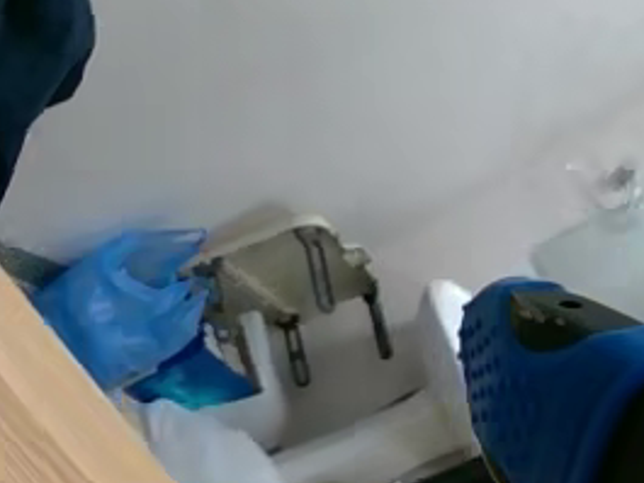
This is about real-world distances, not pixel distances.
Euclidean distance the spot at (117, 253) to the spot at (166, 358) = 0.8 ft.
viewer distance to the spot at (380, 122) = 6.7 ft.
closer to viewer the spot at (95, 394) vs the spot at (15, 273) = The spot at (95, 394).
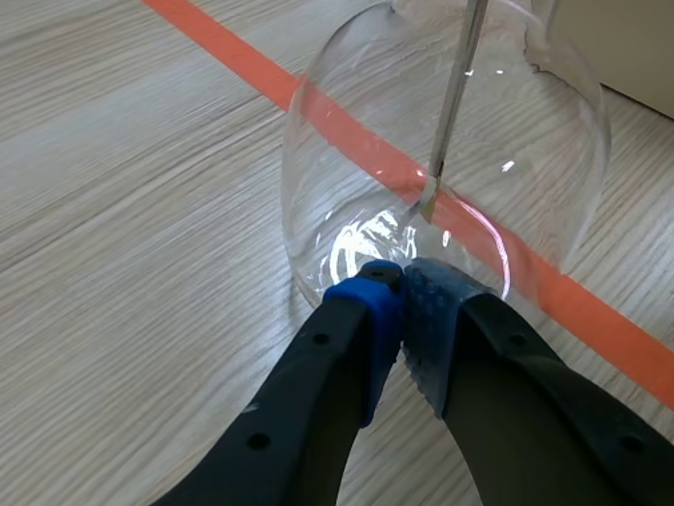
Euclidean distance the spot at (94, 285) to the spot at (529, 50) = 0.5 ft.
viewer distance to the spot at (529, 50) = 0.4 ft.
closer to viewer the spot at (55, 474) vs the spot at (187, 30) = The spot at (55, 474).
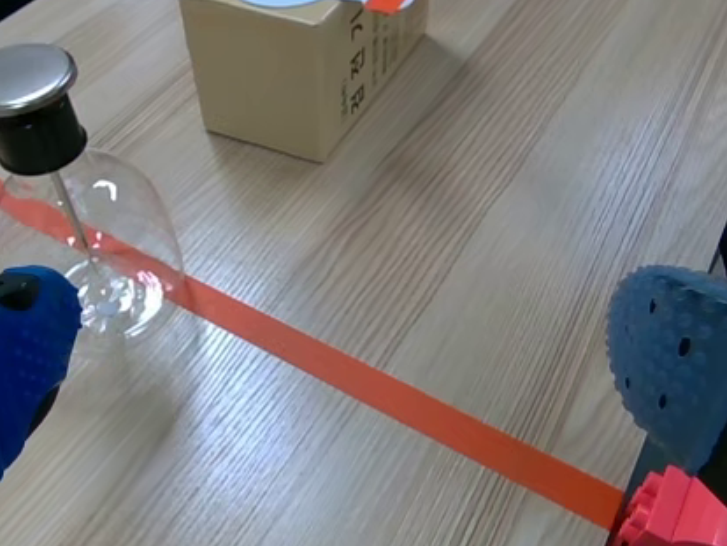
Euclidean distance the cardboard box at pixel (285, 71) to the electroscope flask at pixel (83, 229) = 0.5 ft.
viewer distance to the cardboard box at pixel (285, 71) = 1.4 ft.
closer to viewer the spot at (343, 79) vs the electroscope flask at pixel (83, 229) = The electroscope flask at pixel (83, 229).
